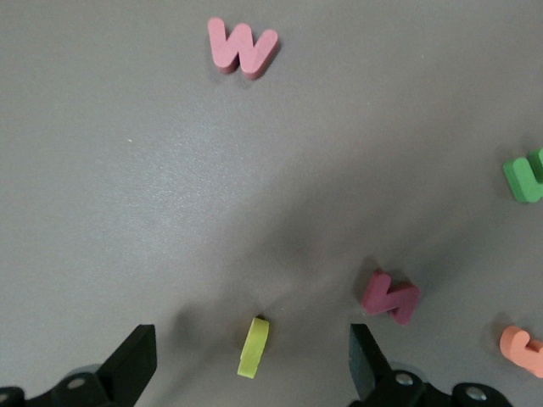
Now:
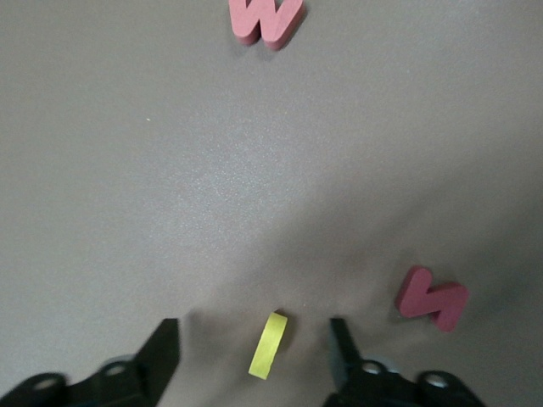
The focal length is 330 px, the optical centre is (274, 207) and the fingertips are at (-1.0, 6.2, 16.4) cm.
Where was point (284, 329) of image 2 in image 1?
[267, 332]
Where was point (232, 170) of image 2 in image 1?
[214, 189]
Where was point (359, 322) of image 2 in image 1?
[331, 321]
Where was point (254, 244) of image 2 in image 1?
[236, 256]
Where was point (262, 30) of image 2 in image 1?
[241, 62]
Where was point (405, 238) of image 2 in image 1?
[368, 247]
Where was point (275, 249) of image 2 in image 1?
[255, 260]
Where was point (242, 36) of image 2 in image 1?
[222, 66]
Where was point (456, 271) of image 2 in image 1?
[409, 274]
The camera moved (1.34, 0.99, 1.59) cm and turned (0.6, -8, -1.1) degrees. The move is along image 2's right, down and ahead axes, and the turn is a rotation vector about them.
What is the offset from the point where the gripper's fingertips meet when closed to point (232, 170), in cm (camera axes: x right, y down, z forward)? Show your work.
Match in image 1: (214, 189)
Lens distortion: small
Without the rotation = (214, 189) rotated by (-0.6, 8, 1.1) degrees = (261, 192)
Disparity in x = 261 - 232 = 29 px
Pixels from centre = 261 - 274 = -13 px
Depth = (focal length * move right - pixels from centre * move ahead) / disparity = (330 * 1.34 - (-13) * 1.59) / 29 = (442.2 - (-20.67)) / 29 = 462.87 / 29 = 16.0 cm
Right of the camera = (x - centre x) * depth / focal length = (232 - 274) * 16.0 / 330 = -2.0 cm
Down from the camera = (y - centre y) * depth / focal length = (170 - 207) * 16.0 / 330 = -1.8 cm
From the fingertips = (right, down, depth) - fingertips = (-2.0, -1.8, 16.0) - (-1.0, 6.2, 16.4) = (-1.0, -8.0, -0.4) cm
Between the fingers? no
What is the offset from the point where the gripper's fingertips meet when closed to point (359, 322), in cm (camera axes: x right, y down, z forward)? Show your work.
Match in image 1: (331, 321)
Lens distortion: small
Without the rotation = (331, 321) rotated by (-0.6, 8, 1.1) degrees = (378, 330)
Disparity in x = 378 - 359 = 19 px
Pixels from centre = 378 - 274 = 104 px
Depth = (focal length * move right - pixels from centre * move ahead) / disparity = (330 * 1.34 - 104 * 1.59) / 19 = (442.2 - 165.36) / 19 = 276.84 / 19 = 14.6 cm
Right of the camera = (x - centre x) * depth / focal length = (359 - 274) * 14.6 / 330 = 3.8 cm
Down from the camera = (y - centre y) * depth / focal length = (322 - 207) * 14.6 / 330 = 5.1 cm
From the fingertips = (right, down, depth) - fingertips = (3.8, 5.1, 14.6) - (-1.0, 6.2, 16.4) = (4.8, -1.1, -1.8) cm
Between the fingers? maybe
